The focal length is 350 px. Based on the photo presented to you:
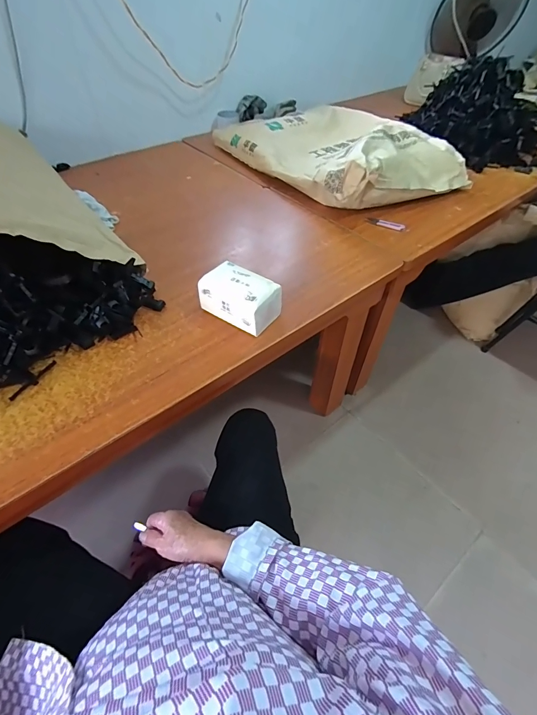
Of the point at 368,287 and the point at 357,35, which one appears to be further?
the point at 357,35

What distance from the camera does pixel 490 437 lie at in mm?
1117

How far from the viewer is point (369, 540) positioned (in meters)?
0.905

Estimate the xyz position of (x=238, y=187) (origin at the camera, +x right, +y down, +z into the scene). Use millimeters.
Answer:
(-89, -507, 1042)

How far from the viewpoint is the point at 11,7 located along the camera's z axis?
81.6cm

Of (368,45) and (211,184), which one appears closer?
(211,184)

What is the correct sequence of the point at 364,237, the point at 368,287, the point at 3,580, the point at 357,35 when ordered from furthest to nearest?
the point at 357,35, the point at 364,237, the point at 368,287, the point at 3,580

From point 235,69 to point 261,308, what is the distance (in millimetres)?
1078

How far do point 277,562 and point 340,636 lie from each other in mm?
101

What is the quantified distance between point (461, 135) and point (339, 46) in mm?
698

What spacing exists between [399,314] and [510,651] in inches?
45.01

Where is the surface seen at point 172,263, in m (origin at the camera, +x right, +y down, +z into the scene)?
(-0.219, -0.214, 0.797)

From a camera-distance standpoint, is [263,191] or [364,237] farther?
[263,191]

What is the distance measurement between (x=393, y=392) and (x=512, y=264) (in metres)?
0.628

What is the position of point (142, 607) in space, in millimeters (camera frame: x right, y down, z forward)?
(-130, 257, 360)

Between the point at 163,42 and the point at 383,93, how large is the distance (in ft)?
3.583

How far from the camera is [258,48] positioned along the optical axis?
1.207 meters

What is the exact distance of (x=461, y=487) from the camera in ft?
3.424

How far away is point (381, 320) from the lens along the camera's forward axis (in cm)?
99.6

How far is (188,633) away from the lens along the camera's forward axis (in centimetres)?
30.5

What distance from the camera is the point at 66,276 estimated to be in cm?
59.4

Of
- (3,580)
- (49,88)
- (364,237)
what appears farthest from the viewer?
(49,88)

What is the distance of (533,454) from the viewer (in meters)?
1.104
